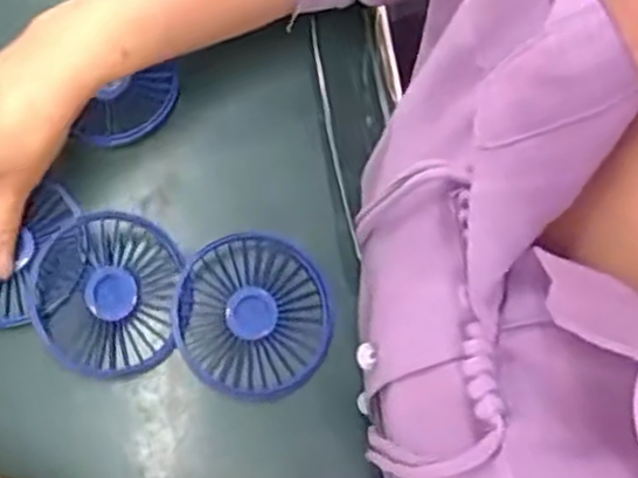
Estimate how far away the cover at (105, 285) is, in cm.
44.6
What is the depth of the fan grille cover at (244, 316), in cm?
44.5
